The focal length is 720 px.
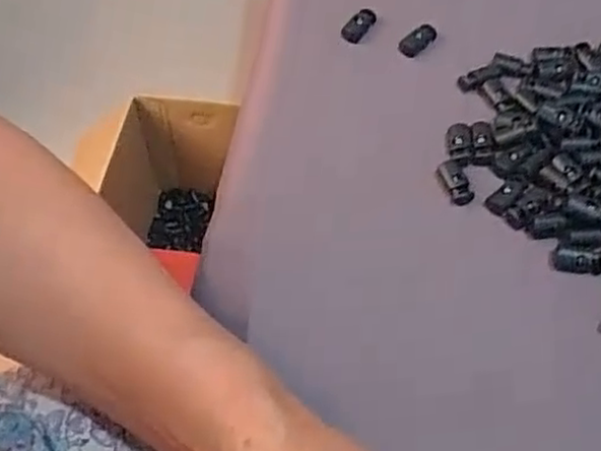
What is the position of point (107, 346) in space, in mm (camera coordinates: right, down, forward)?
(-67, 42, 248)

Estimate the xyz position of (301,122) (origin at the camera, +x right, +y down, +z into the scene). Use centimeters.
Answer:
(0.0, -5.5, 38.7)

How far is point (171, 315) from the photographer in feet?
0.79

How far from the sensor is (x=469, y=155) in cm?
33.7

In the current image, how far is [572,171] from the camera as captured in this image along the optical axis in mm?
330

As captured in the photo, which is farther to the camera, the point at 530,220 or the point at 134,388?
the point at 530,220

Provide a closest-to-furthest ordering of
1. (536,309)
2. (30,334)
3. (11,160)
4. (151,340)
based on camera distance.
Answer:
(151,340)
(30,334)
(11,160)
(536,309)

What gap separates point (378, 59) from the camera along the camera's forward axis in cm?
38.8

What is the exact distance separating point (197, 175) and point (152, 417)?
723mm

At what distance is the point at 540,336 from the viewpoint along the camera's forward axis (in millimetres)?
437

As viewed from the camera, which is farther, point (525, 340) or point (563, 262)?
point (525, 340)

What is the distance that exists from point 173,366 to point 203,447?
28 mm

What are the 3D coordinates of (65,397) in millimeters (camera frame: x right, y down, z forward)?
(-109, 80, 334)

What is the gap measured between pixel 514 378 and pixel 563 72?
19.9 cm

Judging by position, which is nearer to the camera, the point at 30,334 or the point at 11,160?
the point at 30,334

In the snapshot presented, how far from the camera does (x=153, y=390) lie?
9.40 inches

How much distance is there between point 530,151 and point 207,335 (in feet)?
0.60

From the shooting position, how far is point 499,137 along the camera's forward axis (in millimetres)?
340

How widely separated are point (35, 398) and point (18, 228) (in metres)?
0.11

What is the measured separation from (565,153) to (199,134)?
1.986 ft

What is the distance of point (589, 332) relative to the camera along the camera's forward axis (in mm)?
431

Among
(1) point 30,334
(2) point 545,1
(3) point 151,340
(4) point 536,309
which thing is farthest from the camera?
(2) point 545,1

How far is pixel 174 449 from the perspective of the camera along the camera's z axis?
24.4cm
